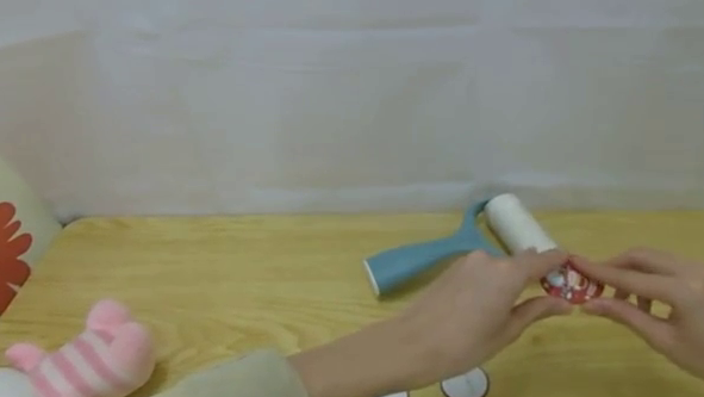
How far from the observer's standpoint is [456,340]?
0.36m

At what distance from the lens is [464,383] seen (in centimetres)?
53.2

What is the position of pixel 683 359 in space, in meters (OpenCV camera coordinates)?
(0.222, 0.119, 0.376)

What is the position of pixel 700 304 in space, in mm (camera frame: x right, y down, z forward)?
(230, 78, 366)

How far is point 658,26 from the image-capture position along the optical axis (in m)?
0.52

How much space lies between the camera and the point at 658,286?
1.267 feet

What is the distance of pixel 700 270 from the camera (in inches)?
15.05

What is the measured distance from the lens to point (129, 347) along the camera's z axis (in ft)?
1.75

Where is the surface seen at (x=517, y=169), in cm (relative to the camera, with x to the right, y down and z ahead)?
(18.9, -3.6, 64.4)

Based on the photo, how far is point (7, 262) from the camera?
659 mm

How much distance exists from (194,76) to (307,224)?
0.23m

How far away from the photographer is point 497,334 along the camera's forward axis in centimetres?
37.6

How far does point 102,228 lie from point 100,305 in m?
0.19

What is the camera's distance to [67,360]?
53.3 cm

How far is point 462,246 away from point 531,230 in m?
0.08

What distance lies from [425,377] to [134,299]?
0.39 meters
